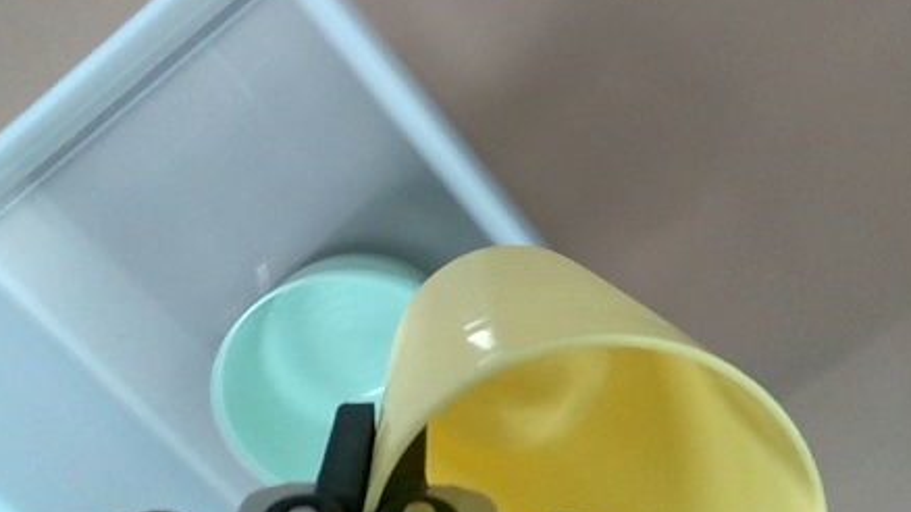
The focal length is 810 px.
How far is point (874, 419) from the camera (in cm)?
42.0
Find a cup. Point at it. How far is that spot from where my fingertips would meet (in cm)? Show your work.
Where the fingertips would meet: at (380, 451), depth ≈ 16.4 cm
Cup: at (306, 350), depth ≈ 40.4 cm
Ahead = object depth - fingertip depth = 40.4 - 16.4 = 24.0 cm
Right of the fingertips ≈ -5.2 cm
Down from the fingertips ≈ 4.0 cm
Distance = sqrt(ahead^2 + right^2 + down^2) = sqrt(24.0^2 + (-5.2)^2 + 4.0^2) = 24.9 cm
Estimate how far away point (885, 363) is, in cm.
41.1
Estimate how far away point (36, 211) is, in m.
0.38
